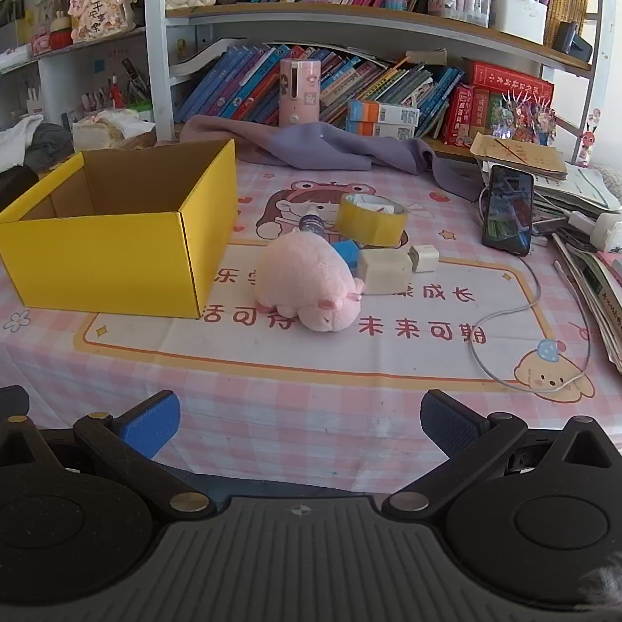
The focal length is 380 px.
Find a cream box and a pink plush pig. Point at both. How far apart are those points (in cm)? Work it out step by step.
Cream box: pixel (384, 271), depth ~ 37.7 cm
Pink plush pig: pixel (306, 284), depth ~ 32.1 cm
Difference in the image plane ~ 8.3 cm
Depth difference = 37.7 - 32.1 = 5.6 cm
Distance = sqrt(difference in the image plane**2 + depth difference**2) = sqrt(8.3**2 + 5.6**2) = 10.0 cm
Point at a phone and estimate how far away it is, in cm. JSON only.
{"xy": [509, 212], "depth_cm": 48.9}
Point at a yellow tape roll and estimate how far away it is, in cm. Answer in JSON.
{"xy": [371, 219], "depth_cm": 43.3}
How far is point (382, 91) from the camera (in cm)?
69.8
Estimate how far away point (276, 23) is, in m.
0.75
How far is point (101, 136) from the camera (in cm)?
58.7
